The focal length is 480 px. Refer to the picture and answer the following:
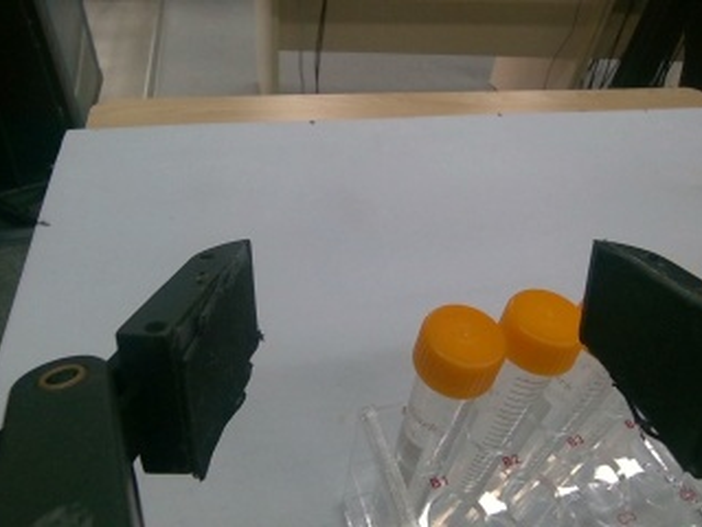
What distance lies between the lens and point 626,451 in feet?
0.490

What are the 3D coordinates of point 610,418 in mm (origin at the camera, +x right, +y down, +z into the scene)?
(88, 52, 156)

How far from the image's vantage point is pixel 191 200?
0.340m

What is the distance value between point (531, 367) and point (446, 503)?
0.048 m

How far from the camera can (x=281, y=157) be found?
39.3 cm

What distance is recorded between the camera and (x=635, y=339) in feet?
0.269

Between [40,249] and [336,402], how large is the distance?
205 mm

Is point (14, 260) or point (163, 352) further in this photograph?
point (14, 260)

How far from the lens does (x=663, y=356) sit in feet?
0.248

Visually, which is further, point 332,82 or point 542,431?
point 332,82

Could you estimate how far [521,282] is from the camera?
0.308 m

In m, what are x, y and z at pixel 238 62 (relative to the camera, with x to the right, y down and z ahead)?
(-0.541, -0.964, 2.304)

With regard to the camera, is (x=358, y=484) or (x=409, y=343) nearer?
(x=358, y=484)

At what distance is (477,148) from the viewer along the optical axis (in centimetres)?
43.7

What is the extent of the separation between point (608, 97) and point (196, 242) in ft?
1.883

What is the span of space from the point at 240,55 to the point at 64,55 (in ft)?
3.759

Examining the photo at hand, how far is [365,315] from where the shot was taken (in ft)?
0.905

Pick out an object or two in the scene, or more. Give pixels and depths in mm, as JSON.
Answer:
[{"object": "tubes", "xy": [459, 363], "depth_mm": 105}]
